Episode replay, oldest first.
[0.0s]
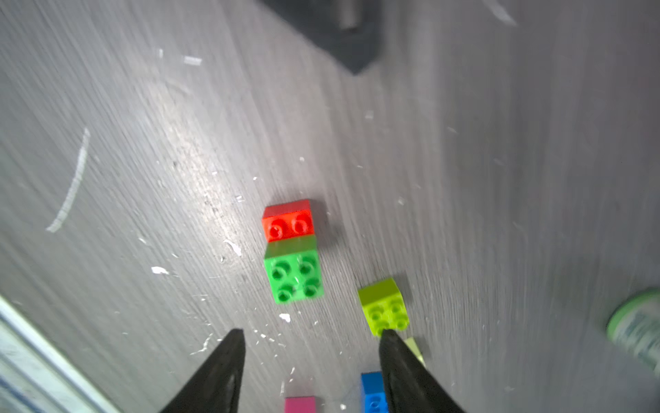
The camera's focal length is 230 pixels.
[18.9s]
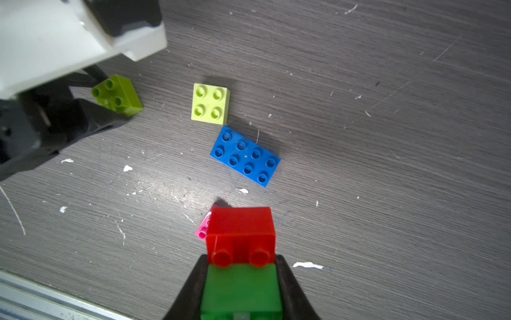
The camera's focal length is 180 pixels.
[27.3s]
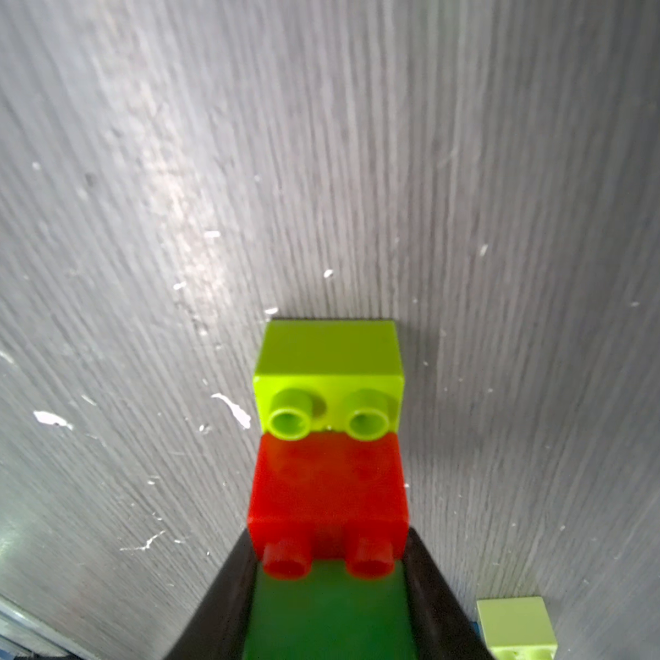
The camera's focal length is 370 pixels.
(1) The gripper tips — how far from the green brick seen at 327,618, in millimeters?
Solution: 25 mm.
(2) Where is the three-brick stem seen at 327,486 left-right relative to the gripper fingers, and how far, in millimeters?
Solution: 3 mm left.
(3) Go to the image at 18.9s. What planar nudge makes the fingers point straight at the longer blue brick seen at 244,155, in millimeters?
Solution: 3 mm left, 15 mm up.
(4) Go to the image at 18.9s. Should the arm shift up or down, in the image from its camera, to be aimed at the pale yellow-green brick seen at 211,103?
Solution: Up.
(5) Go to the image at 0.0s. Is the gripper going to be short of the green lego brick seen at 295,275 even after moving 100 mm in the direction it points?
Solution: No.
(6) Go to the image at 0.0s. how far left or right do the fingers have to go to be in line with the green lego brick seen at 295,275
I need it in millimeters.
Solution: 15 mm left.
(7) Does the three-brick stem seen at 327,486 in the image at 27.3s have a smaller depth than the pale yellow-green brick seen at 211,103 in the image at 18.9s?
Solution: Yes.
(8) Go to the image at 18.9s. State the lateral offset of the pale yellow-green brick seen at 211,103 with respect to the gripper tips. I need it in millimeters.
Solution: 35 mm left.
